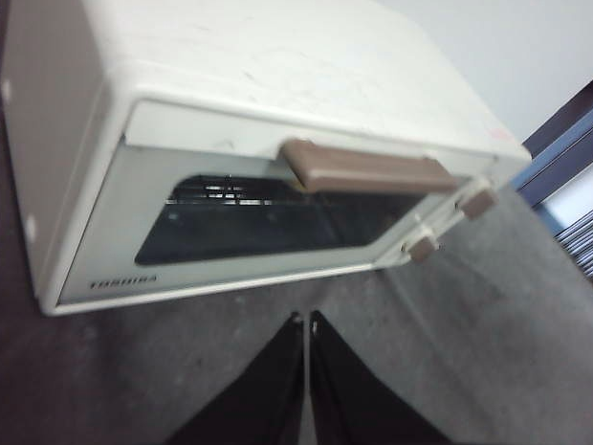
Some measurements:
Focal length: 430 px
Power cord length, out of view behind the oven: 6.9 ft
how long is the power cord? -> 6.9 ft
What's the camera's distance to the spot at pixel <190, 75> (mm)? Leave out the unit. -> 176
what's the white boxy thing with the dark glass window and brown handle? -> It's a Toshiba toaster oven.
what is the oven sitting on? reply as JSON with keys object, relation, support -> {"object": "oven", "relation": "on", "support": "dark grey surface"}
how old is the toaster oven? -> Can't tell its age from a photo.
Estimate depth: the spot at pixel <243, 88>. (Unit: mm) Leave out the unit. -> 191
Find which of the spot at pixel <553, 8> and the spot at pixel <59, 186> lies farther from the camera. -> spot at pixel <553, 8>
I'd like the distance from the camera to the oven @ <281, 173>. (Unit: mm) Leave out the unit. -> 234
